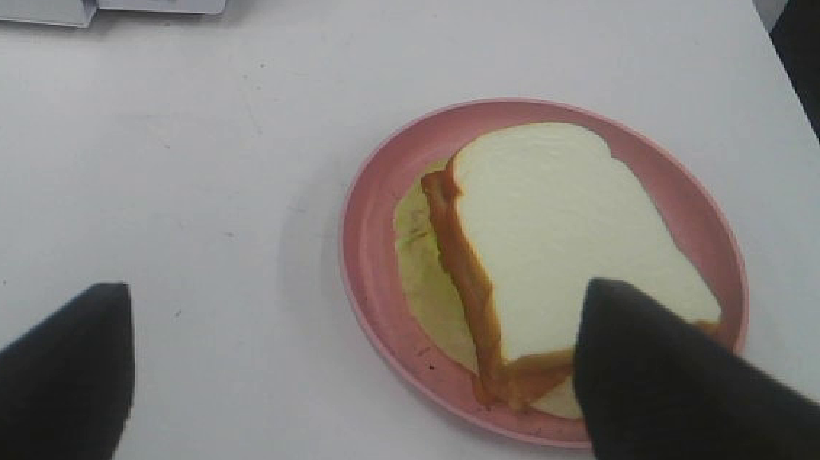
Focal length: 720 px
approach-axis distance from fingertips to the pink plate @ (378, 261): 0.247 metres
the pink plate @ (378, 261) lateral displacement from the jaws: Right by 0.017 metres
